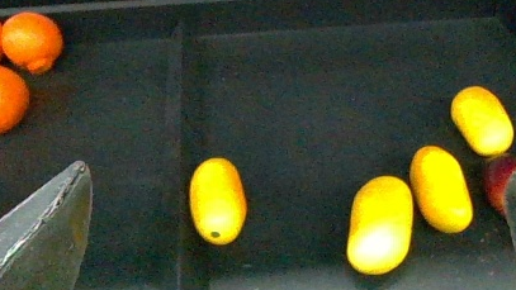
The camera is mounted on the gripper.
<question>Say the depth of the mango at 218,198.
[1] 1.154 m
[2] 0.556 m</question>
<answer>[2] 0.556 m</answer>
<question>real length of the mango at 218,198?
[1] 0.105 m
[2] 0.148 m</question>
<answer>[1] 0.105 m</answer>
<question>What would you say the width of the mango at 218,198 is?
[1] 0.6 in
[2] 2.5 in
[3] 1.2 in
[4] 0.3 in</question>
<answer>[2] 2.5 in</answer>
